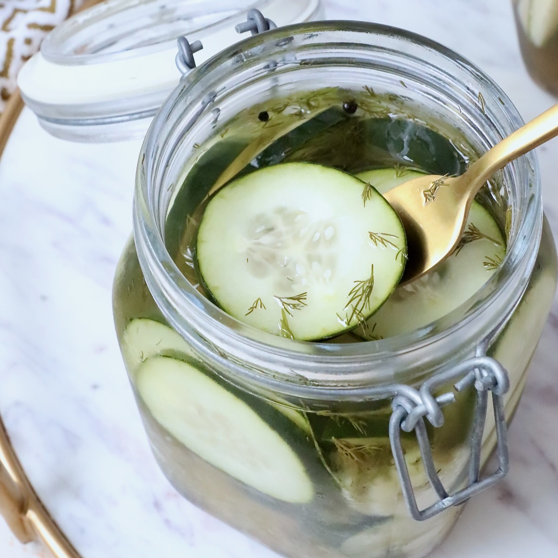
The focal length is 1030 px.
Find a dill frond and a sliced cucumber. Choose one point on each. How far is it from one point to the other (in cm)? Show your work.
Dill frond: at (360, 295), depth ≈ 24.7 cm
Sliced cucumber: at (300, 250), depth ≈ 26.0 cm
Difference across the image ≈ 1.8 cm
Depth difference = 26.0 - 24.7 = 1.3 cm
Distance = √(difference across the image² + depth difference²) = √(1.8² + 1.3²) = 2.2 cm
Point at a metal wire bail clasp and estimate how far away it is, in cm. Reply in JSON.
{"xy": [431, 409], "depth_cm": 22.3}
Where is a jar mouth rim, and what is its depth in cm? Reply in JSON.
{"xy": [329, 350], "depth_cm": 22.5}
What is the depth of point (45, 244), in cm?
38.9
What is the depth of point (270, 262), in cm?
26.0
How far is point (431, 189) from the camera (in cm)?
26.9
